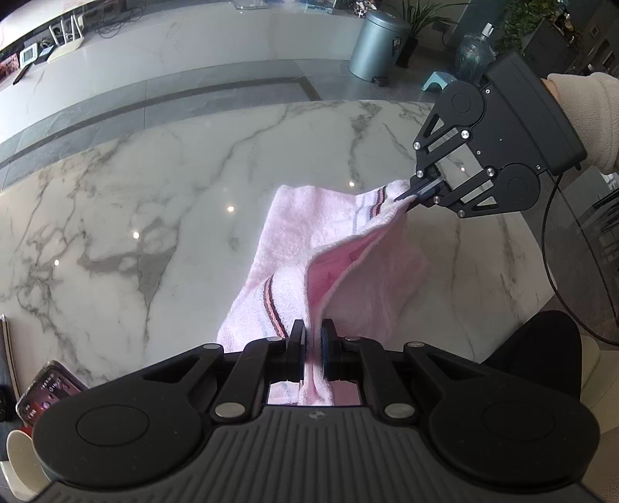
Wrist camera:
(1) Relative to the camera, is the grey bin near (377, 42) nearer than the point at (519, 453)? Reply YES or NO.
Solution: NO.
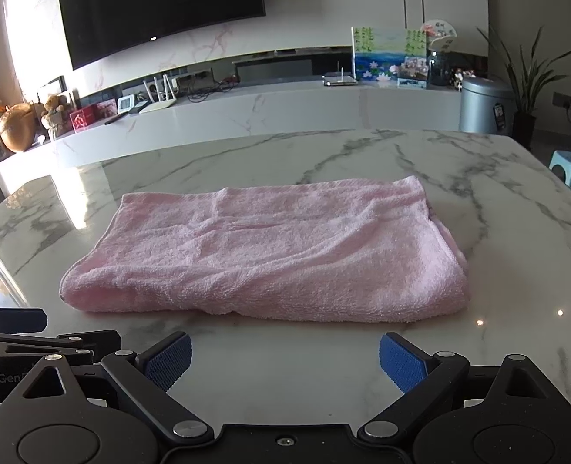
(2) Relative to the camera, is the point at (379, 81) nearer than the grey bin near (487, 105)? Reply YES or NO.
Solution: NO.
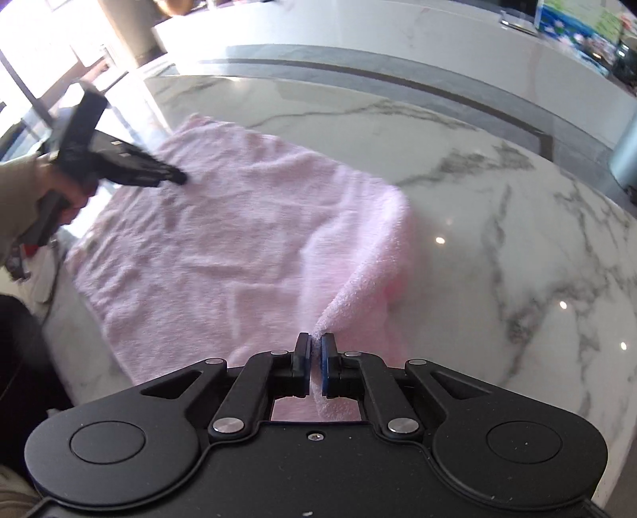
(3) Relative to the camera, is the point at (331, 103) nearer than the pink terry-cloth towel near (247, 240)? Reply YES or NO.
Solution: NO.
